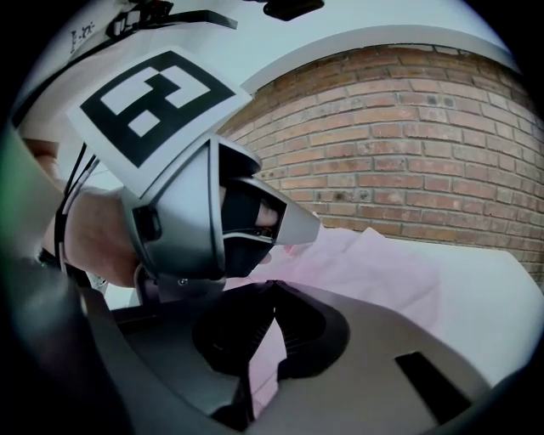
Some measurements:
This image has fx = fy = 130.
> From where this photo was taken, how far away is pixel (291, 231) in m? Number only.
0.11
> Camera distance of pixel (210, 145) in m? Number only.
0.05
> Which sits further from the lens, pixel (224, 115) or pixel (261, 236)?
pixel (261, 236)
> Ranking pixel (205, 210) and pixel (293, 223) by distance from the camera, which comes out farther?
pixel (293, 223)
> what is distance of pixel (262, 234) to the camera
Use m. Number only.
0.10
